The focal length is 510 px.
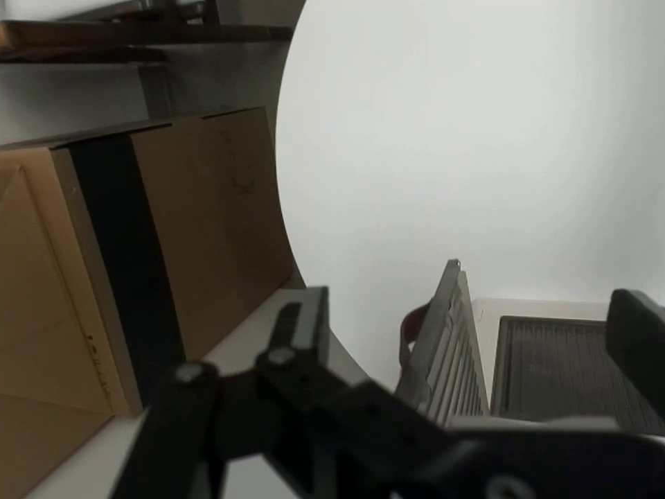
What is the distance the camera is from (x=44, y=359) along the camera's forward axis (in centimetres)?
94.8

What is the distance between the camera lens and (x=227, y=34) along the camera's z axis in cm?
112.9

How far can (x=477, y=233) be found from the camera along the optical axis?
67.6cm

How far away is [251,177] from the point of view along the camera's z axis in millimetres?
1394

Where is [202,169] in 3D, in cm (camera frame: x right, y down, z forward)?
(-30.7, -19.1, 123.8)

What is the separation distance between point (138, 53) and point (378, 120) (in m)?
0.978

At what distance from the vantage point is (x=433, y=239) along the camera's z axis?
27.73 inches

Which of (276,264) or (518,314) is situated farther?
(276,264)

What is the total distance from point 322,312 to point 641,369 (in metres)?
0.090

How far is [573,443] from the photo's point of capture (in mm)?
90

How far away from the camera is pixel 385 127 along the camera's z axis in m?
0.686

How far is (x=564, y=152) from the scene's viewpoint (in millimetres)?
599

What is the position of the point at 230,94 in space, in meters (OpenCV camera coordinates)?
(-0.289, -0.443, 1.481)

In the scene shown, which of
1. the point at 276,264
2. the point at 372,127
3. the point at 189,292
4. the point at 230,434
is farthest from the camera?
the point at 276,264

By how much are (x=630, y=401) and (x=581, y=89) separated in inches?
13.73

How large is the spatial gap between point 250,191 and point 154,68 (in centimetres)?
51.2

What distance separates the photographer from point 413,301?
748mm

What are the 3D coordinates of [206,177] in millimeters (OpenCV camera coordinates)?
(-301, -175, 1255)

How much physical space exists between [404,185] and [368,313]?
213 millimetres

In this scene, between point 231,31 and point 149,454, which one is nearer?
point 149,454

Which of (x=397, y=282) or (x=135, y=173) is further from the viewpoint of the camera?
(x=135, y=173)

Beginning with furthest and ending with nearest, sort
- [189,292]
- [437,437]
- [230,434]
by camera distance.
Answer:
1. [189,292]
2. [230,434]
3. [437,437]

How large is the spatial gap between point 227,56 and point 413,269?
3.277ft
